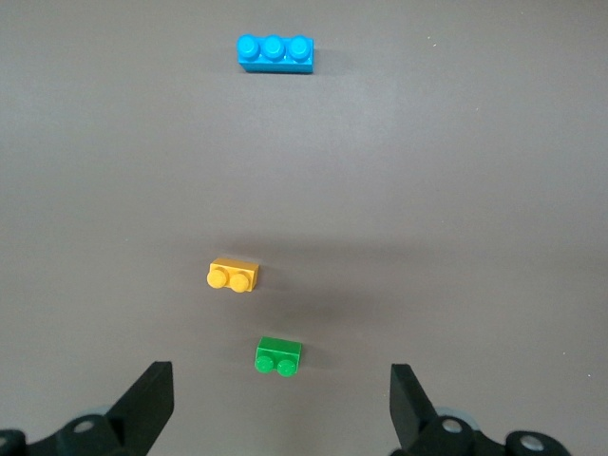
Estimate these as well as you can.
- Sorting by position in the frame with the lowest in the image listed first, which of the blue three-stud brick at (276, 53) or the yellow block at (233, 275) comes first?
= the yellow block
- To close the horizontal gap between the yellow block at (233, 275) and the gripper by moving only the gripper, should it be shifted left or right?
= left
